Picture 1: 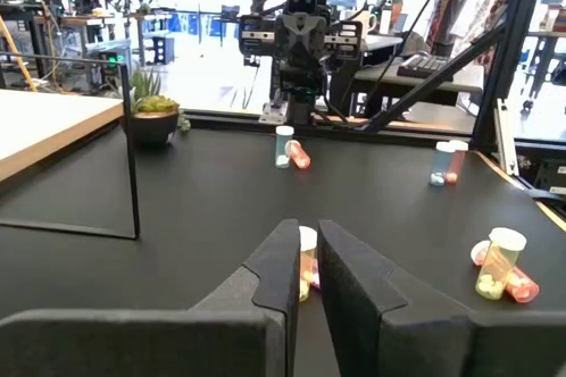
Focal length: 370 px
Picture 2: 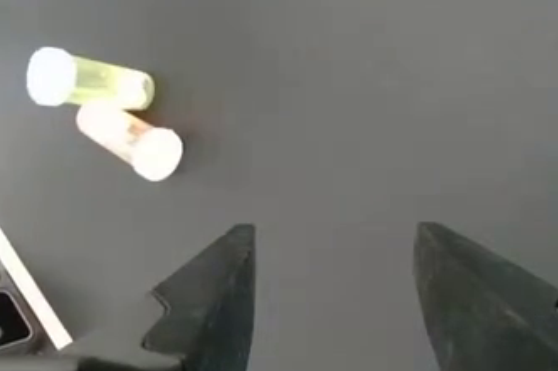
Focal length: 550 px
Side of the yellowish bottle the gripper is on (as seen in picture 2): right
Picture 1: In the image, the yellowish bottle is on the right.
